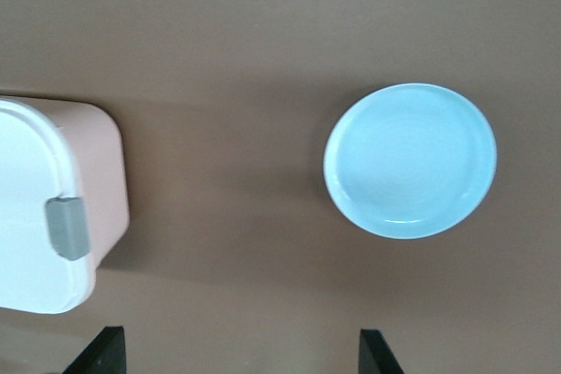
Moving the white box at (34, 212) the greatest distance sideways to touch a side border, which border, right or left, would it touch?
Right.

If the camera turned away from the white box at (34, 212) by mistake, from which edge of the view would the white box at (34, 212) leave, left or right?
Left.

